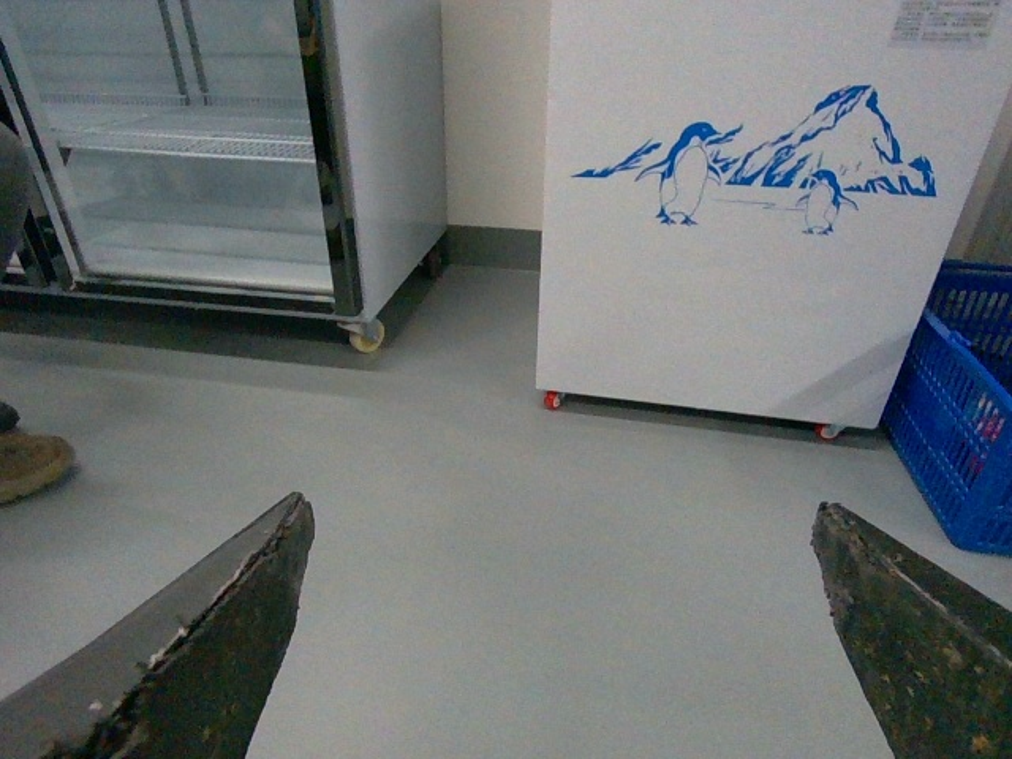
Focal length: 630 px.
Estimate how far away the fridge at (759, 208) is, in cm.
74.7
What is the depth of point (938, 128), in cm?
69.3
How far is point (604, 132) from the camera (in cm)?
76.7
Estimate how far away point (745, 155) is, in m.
0.747
